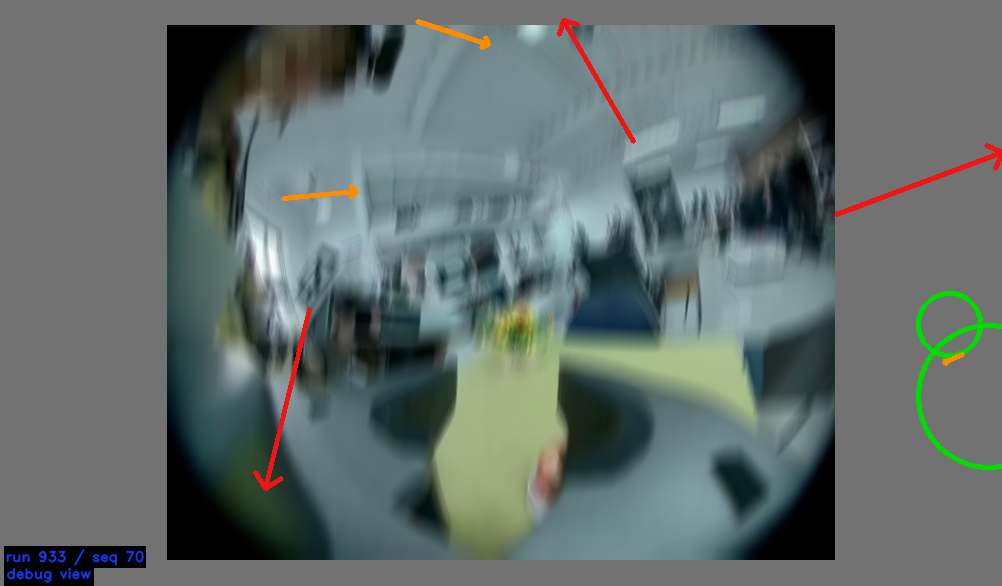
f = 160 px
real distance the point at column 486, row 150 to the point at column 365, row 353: 258.4 cm.
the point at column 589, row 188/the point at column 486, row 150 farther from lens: The point at column 589, row 188.
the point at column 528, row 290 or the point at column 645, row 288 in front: The point at column 645, row 288.
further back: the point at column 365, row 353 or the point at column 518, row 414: The point at column 518, row 414.
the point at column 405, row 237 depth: 80.1 cm.
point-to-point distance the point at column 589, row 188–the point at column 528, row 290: 461.8 cm.
